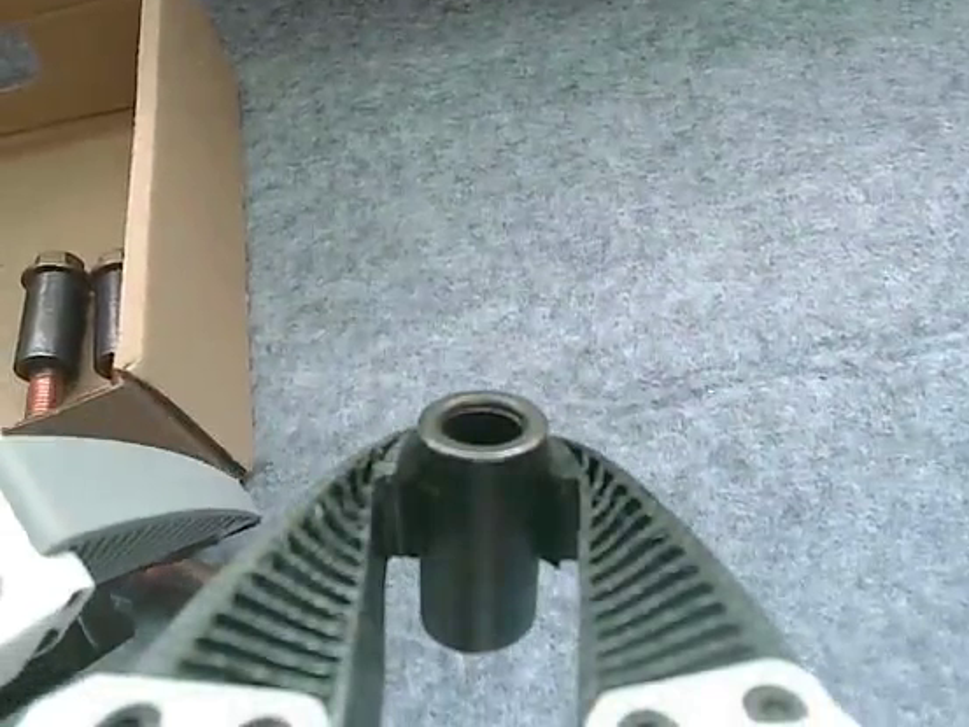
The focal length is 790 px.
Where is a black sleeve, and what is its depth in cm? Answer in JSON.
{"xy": [477, 533], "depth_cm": 11.0}
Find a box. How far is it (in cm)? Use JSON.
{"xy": [167, 202], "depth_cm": 22.1}
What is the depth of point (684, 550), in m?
0.097
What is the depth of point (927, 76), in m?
0.297
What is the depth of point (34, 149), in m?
0.324
